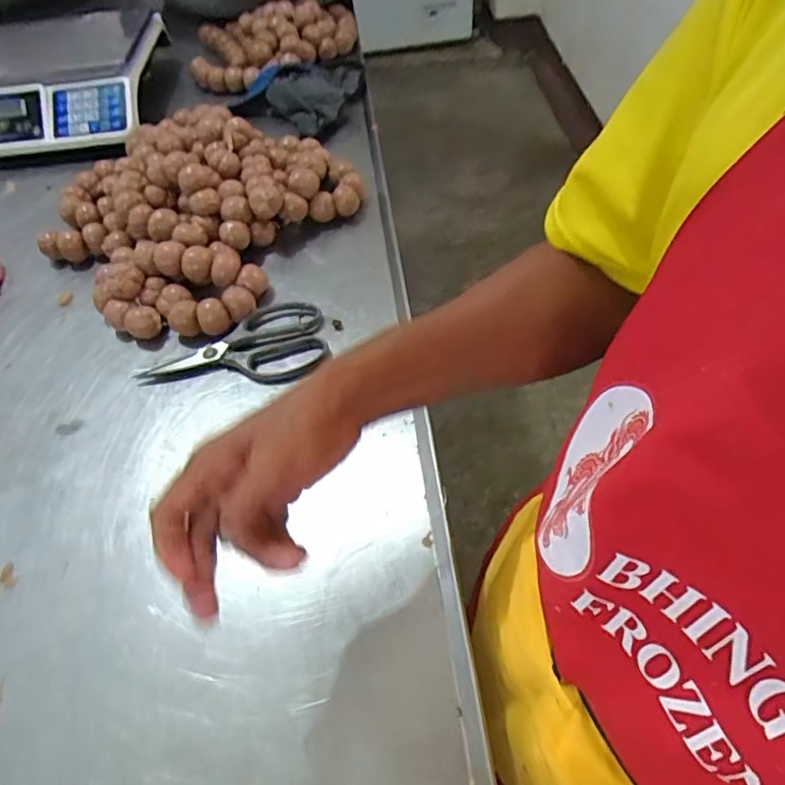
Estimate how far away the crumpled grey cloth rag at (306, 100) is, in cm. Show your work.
Edge pixels: (230, 107), (361, 96)
True size ≈ 21.7 cm
Size in the image = √((361 − 230)² + (107 − 96)²) = 131 px
Focal length ≈ 560 px
Depth = focal length × true size / size in the image = 560 × 21.7 / 131 = 92.8 cm
